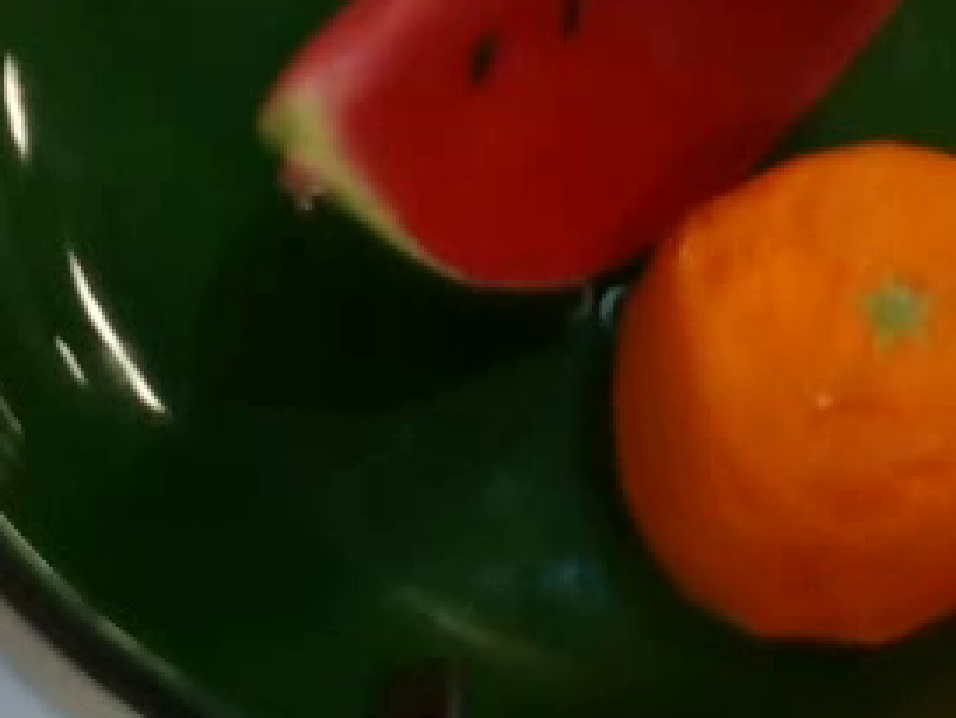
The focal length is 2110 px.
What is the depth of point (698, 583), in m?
0.281
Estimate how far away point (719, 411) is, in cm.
26.0
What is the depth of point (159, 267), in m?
0.308
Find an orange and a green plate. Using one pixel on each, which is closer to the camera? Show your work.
Orange: pixel (852, 359), depth: about 25.8 cm
Green plate: pixel (260, 464), depth: about 30.0 cm
Depths: 25.8 < 30.0
Closer to the camera: orange
